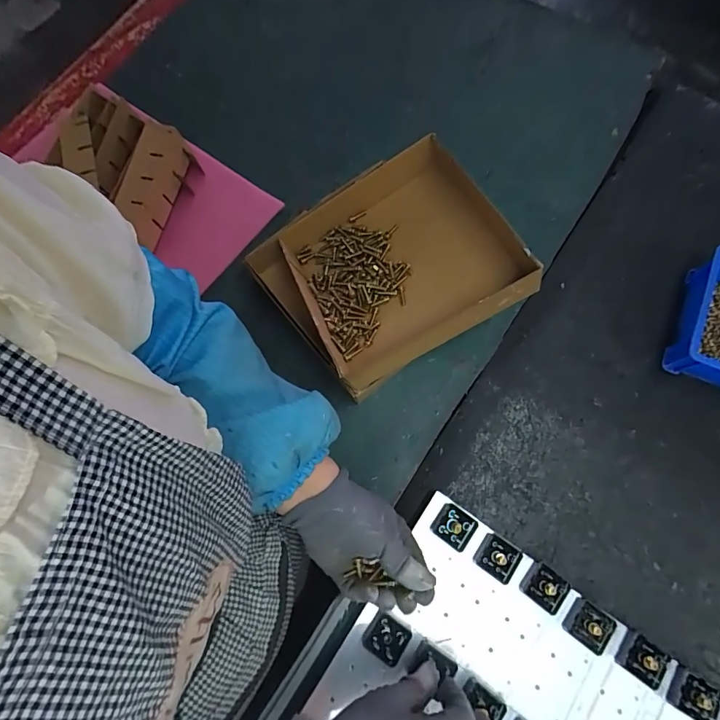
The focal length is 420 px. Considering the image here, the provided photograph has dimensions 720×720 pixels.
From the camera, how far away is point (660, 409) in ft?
1.59

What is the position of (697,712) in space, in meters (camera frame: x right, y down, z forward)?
(0.297, 0.311, 0.361)

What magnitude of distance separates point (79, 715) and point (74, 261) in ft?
0.64

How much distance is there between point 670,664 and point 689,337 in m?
0.33

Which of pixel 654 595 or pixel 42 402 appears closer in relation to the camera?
pixel 42 402

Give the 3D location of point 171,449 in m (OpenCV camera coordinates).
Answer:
(-0.095, 0.045, 0.211)

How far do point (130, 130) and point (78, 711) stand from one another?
2.178 feet

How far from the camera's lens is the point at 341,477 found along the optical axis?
35.7 centimetres

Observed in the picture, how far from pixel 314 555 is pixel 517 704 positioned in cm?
23.5

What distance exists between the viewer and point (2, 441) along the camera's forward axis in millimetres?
153

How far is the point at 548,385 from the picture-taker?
0.49 metres

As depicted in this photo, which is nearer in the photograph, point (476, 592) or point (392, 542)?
point (392, 542)

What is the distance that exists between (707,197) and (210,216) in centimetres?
68.4

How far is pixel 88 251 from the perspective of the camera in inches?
8.36

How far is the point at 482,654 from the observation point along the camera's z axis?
39.2 cm

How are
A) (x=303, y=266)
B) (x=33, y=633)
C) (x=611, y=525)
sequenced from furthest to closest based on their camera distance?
(x=303, y=266)
(x=611, y=525)
(x=33, y=633)

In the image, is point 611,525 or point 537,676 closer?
point 537,676

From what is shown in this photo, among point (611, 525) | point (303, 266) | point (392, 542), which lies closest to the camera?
point (392, 542)

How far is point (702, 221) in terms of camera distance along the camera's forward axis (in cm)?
56.3

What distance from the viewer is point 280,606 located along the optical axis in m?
0.35

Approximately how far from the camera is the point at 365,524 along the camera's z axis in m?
0.34

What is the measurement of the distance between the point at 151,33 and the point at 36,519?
865mm

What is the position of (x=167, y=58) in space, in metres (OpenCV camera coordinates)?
(-0.323, -0.506, 0.712)
